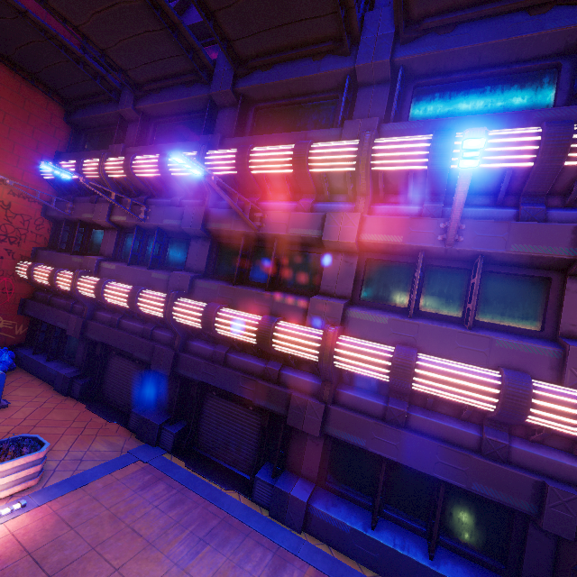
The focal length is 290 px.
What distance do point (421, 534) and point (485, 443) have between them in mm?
2546

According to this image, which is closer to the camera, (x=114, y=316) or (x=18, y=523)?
(x=18, y=523)

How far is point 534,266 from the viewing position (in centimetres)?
592

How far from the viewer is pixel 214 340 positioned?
915cm

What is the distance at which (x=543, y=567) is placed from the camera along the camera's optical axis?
5301mm

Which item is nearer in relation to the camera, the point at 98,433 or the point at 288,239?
the point at 288,239

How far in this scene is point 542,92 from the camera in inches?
255

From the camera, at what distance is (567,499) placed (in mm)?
4887

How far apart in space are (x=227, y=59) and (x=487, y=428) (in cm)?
1187

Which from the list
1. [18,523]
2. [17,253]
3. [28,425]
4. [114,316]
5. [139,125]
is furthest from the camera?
[17,253]

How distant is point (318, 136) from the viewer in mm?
7941

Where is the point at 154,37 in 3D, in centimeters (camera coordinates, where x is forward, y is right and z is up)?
(915, -425, 796)

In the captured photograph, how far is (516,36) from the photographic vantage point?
620 cm

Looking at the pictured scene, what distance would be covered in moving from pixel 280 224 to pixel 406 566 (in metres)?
8.18

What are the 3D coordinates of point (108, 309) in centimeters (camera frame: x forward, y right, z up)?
(1120, -698, -82)

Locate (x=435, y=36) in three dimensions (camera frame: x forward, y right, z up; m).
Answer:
(6.93, 3.52, 6.05)

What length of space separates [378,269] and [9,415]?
12193 mm

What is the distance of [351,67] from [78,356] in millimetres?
14193

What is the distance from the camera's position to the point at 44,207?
13680 millimetres

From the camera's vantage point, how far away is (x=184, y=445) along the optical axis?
887cm

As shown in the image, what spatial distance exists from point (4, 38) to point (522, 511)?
2031 centimetres

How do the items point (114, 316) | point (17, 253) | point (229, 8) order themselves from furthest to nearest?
point (17, 253) > point (114, 316) > point (229, 8)
